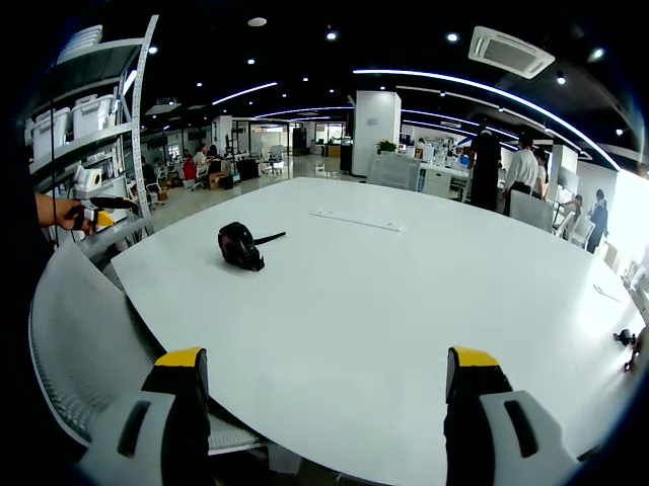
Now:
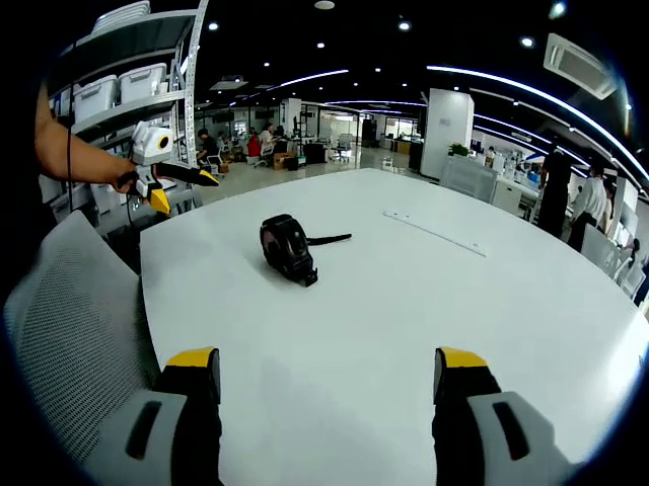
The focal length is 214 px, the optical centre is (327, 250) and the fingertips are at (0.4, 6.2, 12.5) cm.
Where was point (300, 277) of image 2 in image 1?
[252, 265]
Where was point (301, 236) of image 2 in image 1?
[249, 235]
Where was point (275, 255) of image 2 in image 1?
[231, 253]
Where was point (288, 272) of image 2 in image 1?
[243, 263]
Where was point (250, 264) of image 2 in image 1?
[212, 264]
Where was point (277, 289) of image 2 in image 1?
[236, 276]
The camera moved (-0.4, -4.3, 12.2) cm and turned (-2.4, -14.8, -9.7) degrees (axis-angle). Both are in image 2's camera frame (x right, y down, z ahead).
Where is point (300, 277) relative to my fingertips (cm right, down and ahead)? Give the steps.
In image 1: (252, 265)
Lens distortion: small
With the camera's turn undone = (252, 265) rotated by (2.4, 14.8, 9.7) degrees = (309, 248)
Parallax in y = 248 - 277 = -29 px
Pixels from centre = 248 - 250 = -2 px
Depth = (focal length * move down - pixels from centre * move ahead) / parallax = (214 * (-4.3) - (-2) * 12.2) / (-29) = (-920.2 - (-24.4)) / (-29) = -895.8 / (-29) = 30.9 cm
Right of the camera = (x - centre x) * depth / focal length = (300 - 327) * 30.9 / 214 = -3.9 cm
Down from the camera = (y - centre y) * depth / focal length = (277 - 250) * 30.9 / 214 = 3.9 cm
Offset = (right, down, depth) - fingertips = (-3.9, 3.9, 30.9) - (0.4, 6.2, 12.5) = (-4.3, -2.3, 18.4) cm
Between the fingers? no
